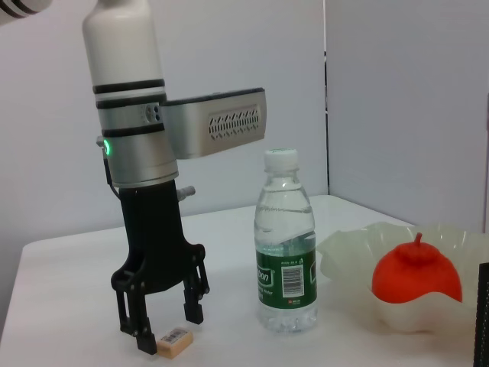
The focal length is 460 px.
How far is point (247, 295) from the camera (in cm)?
54.6
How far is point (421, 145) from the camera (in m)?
0.724
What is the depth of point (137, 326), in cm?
40.4
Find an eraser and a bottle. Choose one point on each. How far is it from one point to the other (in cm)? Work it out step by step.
Eraser: at (175, 341), depth ≈ 43.3 cm
Bottle: at (286, 243), depth ≈ 43.1 cm
Offset in the image plane ≈ 13.7 cm
Depth offset = 43.3 - 43.1 = 0.2 cm
Total distance = √(offset in the image plane² + depth offset²) = √(13.7² + 0.2²) = 13.7 cm
